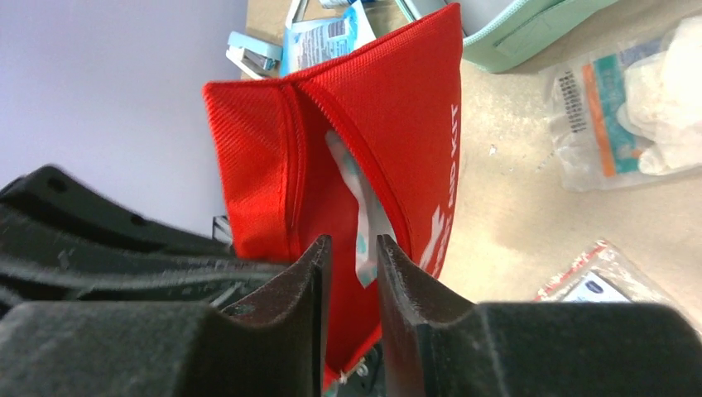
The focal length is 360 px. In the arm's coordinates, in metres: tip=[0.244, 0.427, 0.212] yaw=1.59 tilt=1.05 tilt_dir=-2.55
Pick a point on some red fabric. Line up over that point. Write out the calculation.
Red fabric: at (378, 95)
Going straight down, the gripper lands at: (522, 207)
Error right in the image ~ 0.019 m, after correcting for the viewing angle (in raw pixels, the point is left of the landing spot)
Error up in the image ~ 0.056 m
Image right, in the arm's axes = (cos(yaw), sin(yaw)) = (cos(1.59), sin(1.59)) = (-0.019, 1.000)
Image up, in the arm's axes = (-sin(yaw), cos(yaw)) = (-1.000, -0.019)
Move = error right * image right + error up * image up = 0.019 * (-0.019, 1.000) + 0.056 * (-1.000, -0.019) = (-0.056, 0.018) m
Goal = tip + move = (0.244, 0.427) + (-0.056, 0.018) = (0.188, 0.445) m
Length of the move = sqrt((-0.056)**2 + 0.018**2) = 0.059 m
Lined up before the move (within 0.02 m)? 0.059 >= 0.02, so no
